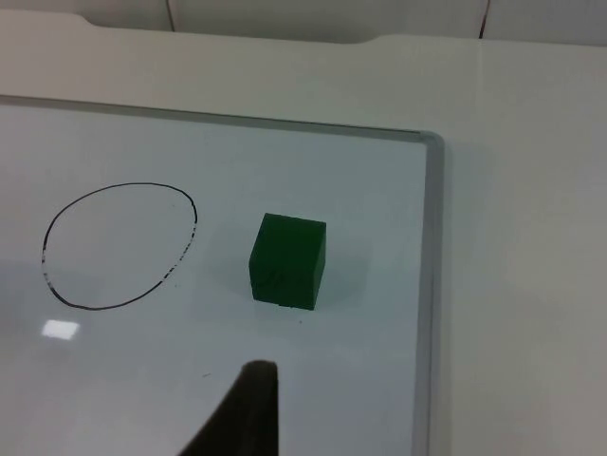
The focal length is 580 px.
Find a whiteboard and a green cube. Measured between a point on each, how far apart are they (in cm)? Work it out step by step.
Whiteboard: at (127, 379), depth ~ 40.4 cm
Green cube: at (287, 256), depth ~ 40.8 cm
Difference across the image ~ 14.0 cm
Depth difference = 40.8 - 40.4 = 0.4 cm
Distance = sqrt(difference across the image**2 + depth difference**2) = sqrt(14.0**2 + 0.4**2) = 14.0 cm
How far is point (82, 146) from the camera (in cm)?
57.3
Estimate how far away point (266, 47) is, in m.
0.69
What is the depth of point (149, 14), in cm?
76.8
